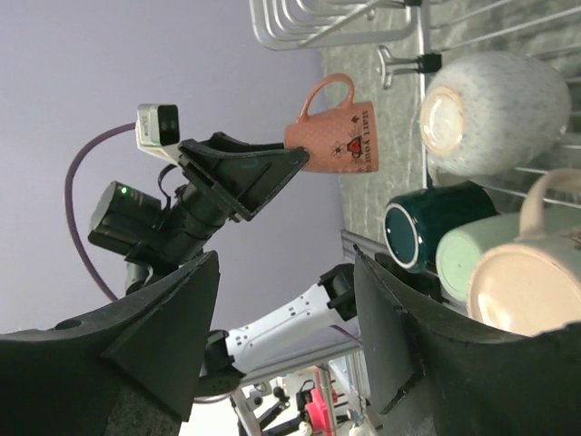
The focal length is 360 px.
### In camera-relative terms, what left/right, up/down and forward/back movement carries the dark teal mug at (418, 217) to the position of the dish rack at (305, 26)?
Left: 0.110 metres / up: 0.138 metres / back: 0.085 metres.

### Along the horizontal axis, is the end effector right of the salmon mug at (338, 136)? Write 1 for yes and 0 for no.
0

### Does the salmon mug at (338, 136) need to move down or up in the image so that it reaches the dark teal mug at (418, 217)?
Down.

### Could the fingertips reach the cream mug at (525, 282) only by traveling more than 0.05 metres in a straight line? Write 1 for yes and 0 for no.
1

